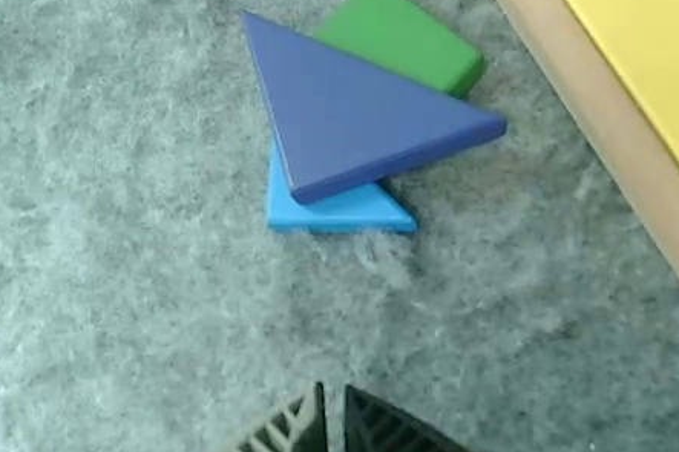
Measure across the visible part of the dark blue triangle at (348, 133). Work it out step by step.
Real size ≈ 2.9 cm
Endpoints: (322, 199), (376, 67)
Size in pixels = √((376 - 322)² + (199 - 67)²) = 143 px
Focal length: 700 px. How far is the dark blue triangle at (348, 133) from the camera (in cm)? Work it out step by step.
Depth = focal length · real size / size in pixels = 700 · 2.9 / 143 = 14.2 cm
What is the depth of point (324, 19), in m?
0.17
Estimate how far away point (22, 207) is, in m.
0.17
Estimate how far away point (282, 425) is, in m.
0.12
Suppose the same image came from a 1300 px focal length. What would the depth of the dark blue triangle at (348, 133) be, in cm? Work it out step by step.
Depth = focal length · real size / size in pixels = 1300 · 2.9 / 143 = 26.4 cm
